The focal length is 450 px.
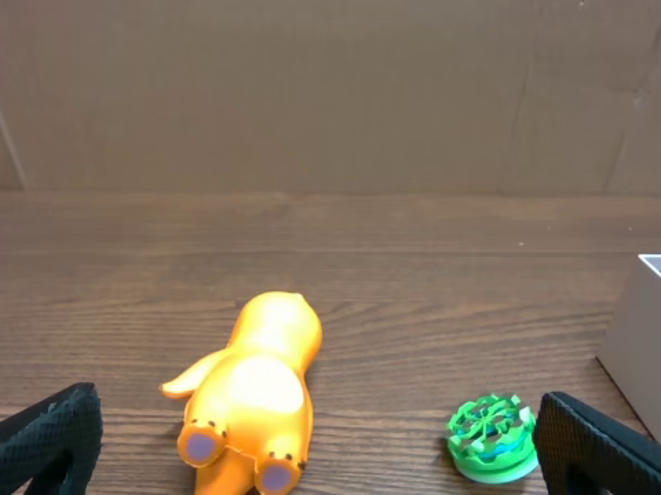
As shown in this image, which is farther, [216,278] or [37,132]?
[37,132]

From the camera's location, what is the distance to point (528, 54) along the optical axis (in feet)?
1.712

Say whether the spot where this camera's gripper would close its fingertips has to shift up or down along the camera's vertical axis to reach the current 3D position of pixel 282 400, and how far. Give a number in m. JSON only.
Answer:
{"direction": "down", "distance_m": 0.043}

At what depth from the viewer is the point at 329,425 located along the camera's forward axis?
28.5 centimetres

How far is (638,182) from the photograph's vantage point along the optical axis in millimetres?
607

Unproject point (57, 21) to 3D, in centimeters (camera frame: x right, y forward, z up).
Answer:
(-31.2, 49.9, 25.8)

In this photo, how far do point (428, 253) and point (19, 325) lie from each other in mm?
384

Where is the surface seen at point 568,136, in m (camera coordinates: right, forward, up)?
(0.303, 0.574, 0.142)

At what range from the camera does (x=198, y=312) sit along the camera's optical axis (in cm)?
38.2

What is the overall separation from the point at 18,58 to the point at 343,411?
0.553 metres

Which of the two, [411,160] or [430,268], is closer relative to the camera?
[430,268]

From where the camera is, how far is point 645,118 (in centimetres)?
56.3

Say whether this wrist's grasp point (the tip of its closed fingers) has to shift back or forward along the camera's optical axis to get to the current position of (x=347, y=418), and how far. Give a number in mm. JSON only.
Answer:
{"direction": "forward", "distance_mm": 194}

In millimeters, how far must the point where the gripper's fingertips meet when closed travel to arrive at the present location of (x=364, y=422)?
208

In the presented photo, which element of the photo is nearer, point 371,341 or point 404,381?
point 404,381

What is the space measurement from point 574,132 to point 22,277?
2.138ft

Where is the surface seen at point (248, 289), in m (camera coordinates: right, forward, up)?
(-0.076, 0.413, -0.039)

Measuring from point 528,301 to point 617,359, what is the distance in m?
0.100

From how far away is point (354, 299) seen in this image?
40.3 centimetres

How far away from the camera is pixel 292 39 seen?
511mm

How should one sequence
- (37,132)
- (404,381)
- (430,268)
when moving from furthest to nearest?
(37,132)
(430,268)
(404,381)

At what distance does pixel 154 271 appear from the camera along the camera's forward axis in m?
0.437

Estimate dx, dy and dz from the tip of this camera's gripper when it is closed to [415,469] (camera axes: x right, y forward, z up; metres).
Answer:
(0.052, 0.163, -0.095)

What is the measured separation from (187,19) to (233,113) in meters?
0.113

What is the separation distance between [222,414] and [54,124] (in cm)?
52.5

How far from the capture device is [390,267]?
0.450 metres

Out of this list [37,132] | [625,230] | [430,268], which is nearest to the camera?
[430,268]
